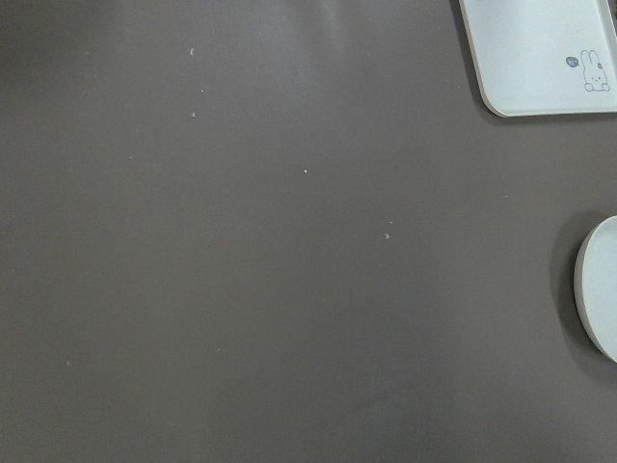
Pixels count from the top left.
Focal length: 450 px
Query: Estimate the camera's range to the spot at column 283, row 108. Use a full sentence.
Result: The estimated depth of the spot at column 283, row 108 from the camera is 433 millimeters.
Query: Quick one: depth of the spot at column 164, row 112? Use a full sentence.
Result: The spot at column 164, row 112 lies at roughly 384 millimeters from the camera.
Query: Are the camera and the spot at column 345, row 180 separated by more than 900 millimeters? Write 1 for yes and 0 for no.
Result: 0
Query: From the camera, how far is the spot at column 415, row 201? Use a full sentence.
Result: The spot at column 415, row 201 appears at a camera distance of 482 millimeters.
